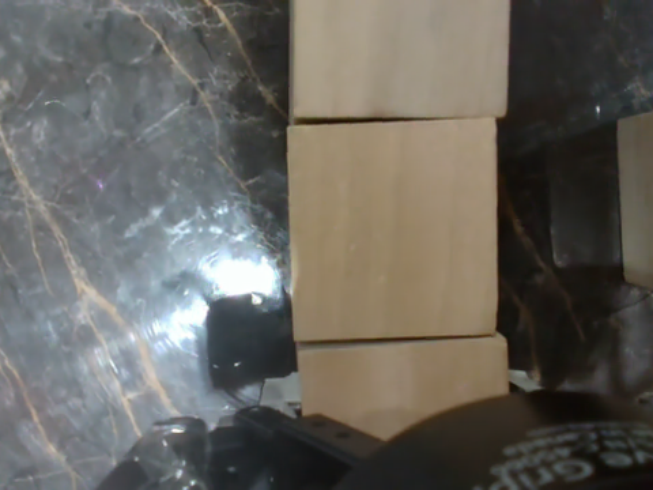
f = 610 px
For a two-finger grasp, how wide is the block located at 392,181? Tell me briefly. Around 0.057m across.
For this image, determine the depth of the block located at 392,181. Tell me briefly. About 0.169m from the camera.
